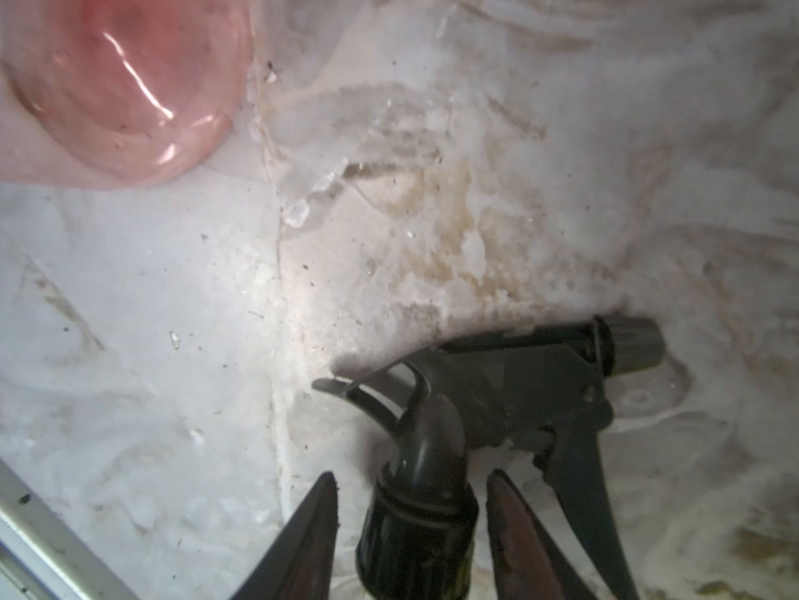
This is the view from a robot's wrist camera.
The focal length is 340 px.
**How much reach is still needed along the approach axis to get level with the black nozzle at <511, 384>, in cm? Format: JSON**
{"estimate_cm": 1.0}

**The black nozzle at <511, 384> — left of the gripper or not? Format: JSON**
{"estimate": false}

